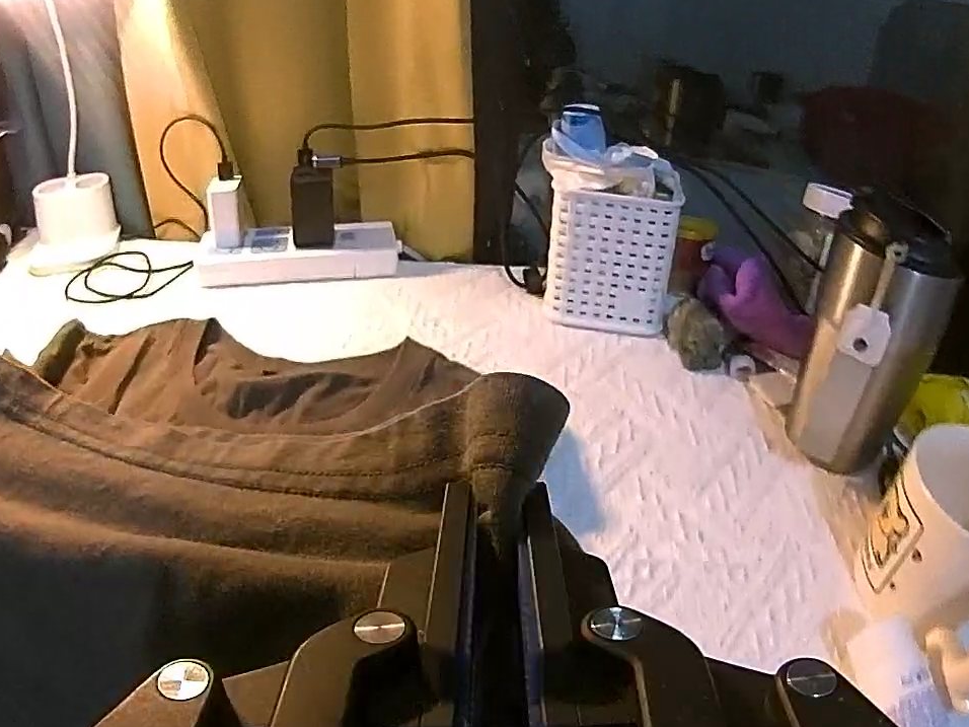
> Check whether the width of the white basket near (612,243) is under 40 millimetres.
No
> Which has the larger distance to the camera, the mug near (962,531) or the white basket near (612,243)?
The white basket
